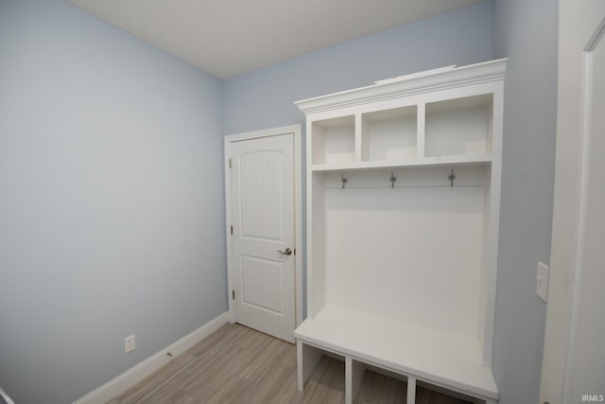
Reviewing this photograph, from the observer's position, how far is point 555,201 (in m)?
0.64

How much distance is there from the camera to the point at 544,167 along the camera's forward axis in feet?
2.40

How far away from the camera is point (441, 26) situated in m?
1.55

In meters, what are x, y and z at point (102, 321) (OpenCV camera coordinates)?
(-1.45, 0.86, 1.60)

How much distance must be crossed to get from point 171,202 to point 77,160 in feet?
2.29

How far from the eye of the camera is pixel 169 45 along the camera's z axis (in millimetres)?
1885

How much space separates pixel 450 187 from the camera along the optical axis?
4.99 feet

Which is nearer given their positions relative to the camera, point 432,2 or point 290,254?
point 432,2

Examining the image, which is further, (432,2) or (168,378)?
(168,378)

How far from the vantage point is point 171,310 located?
2039 millimetres

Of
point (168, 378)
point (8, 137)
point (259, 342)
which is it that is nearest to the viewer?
point (8, 137)

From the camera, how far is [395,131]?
166 cm

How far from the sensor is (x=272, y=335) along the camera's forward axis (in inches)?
91.5

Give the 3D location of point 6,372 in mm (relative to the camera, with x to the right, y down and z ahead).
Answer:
(-1642, 943, 1227)

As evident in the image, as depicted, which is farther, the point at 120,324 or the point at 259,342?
the point at 259,342

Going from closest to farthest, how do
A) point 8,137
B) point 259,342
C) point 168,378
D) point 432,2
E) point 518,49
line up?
1. point 518,49
2. point 8,137
3. point 432,2
4. point 168,378
5. point 259,342

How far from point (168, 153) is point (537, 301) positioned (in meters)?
2.50

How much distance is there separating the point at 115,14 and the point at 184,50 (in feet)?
1.62

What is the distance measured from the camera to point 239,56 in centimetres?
204

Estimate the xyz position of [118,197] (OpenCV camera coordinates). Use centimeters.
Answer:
(-139, -4, 168)

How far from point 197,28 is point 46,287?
203 centimetres

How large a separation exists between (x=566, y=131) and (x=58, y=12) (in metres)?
2.56

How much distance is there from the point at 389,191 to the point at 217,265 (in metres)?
1.97
